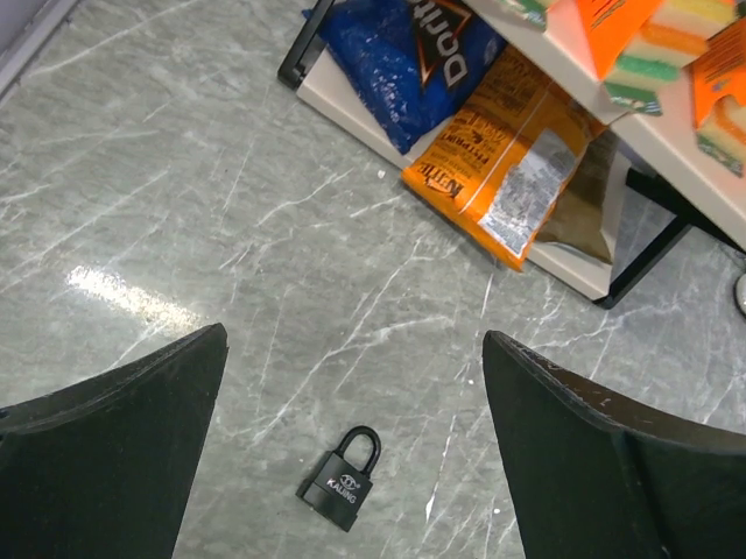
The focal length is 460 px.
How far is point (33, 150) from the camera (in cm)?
37.8
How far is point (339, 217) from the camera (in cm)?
48.9
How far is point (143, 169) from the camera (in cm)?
41.3
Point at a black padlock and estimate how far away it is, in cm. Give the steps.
Pixel: (342, 480)
Opposite edges: (320, 514), (376, 433)
Apparent span = √((376 − 320)² + (514 − 433)²) = 98 px
Physical span ≈ 9.1 cm
Depth = focal length × physical span / apparent span = 460 × 9.1 / 98 = 42.7 cm
